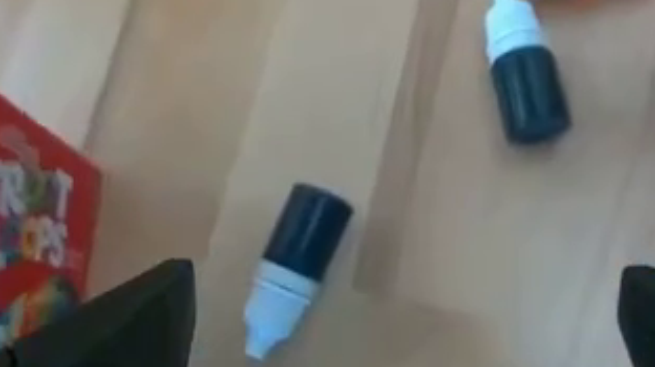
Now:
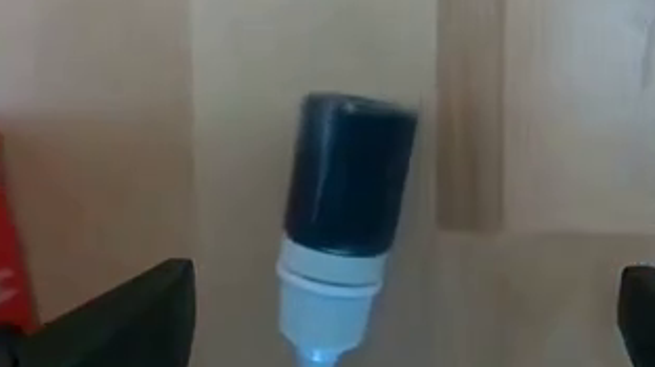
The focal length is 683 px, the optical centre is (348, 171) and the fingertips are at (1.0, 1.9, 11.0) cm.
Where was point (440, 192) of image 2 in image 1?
[357, 267]
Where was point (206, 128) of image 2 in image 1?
[232, 198]
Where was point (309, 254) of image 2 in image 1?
[275, 269]
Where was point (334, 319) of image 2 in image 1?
[279, 311]
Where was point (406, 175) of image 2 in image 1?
[340, 240]
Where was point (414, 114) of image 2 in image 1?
[353, 208]
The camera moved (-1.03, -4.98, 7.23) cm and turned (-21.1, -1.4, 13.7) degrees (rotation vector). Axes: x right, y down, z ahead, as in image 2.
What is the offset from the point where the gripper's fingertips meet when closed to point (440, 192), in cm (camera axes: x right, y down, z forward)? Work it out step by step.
In image 1: (357, 267)
Lens distortion: small
Without the rotation = (357, 267) rotated by (21.1, 1.4, -13.7) degrees = (366, 7)
Disparity in y = 7 - 192 = -185 px
Pixels from centre = 7 - 171 = -164 px
Depth = (focal length * move down - pixels from centre * move ahead) / disparity = (683 * (-4.98) - (-164) * 7.23) / (-185) = (-3401.34 - (-1185.72)) / (-185) = -2215.62 / (-185) = 12.0 cm
Right of the camera = (x - centre x) * depth / focal length = (440 - 348) * 12.0 / 683 = 1.6 cm
Down from the camera = (y - centre y) * depth / focal length = (192 - 171) * 12.0 / 683 = 0.4 cm
From the fingertips = (right, down, depth) - fingertips = (1.6, 0.4, 12.0) - (1.0, 1.9, 11.0) = (0.6, -1.5, 1.0) cm
Is that point where the fingertips would close? maybe
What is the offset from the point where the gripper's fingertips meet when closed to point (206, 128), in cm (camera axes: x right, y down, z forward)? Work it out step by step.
In image 1: (232, 198)
Lens distortion: small
Without the rotation = (232, 198) rotated by (21.1, 1.4, -13.7) degrees = (223, -32)
Disparity in y = -32 - 128 = -160 px
Pixels from centre = -32 - 171 = -203 px
Depth = (focal length * move down - pixels from centre * move ahead) / disparity = (683 * (-4.98) - (-203) * 7.23) / (-160) = (-3401.34 - (-1467.69)) / (-160) = -1933.65 / (-160) = 12.1 cm
Right of the camera = (x - centre x) * depth / focal length = (206 - 348) * 12.1 / 683 = -2.5 cm
Down from the camera = (y - centre y) * depth / focal length = (128 - 171) * 12.1 / 683 = -0.8 cm
From the fingertips = (right, down, depth) - fingertips = (-2.5, -0.8, 12.1) - (1.0, 1.9, 11.0) = (-3.5, -2.7, 1.1) cm
Is that point where the fingertips would close? no
